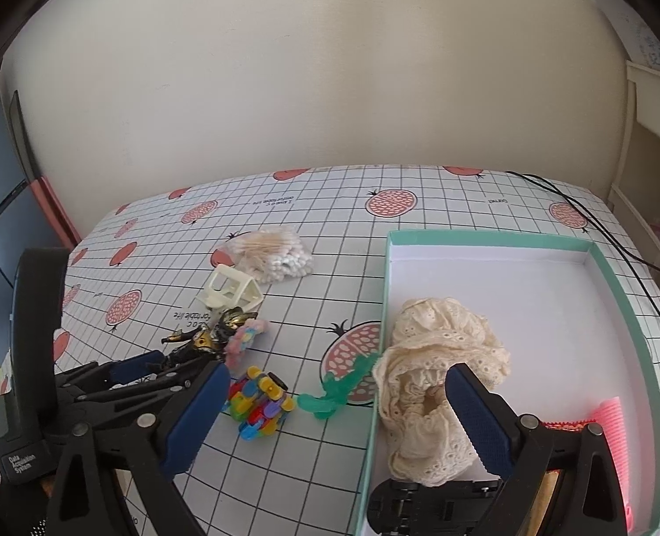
The black toy car @ (432, 507) has a depth from the camera of 8.4 cm.
The depth offset of the surface at (169, 129) relative to the surface at (533, 346) is 35.8 cm.
Of the surface at (354, 170) and the surface at (496, 189), the one sitting further away is the surface at (354, 170).
The nearer to the camera, of the surface at (265, 391) and the surface at (181, 258), is the surface at (265, 391).
Seen from the camera, the surface at (193, 88) lies at a depth of 43.3 cm.
The estimated distance from the black toy car @ (432, 507) to the surface at (181, 258) is 38.0 cm.
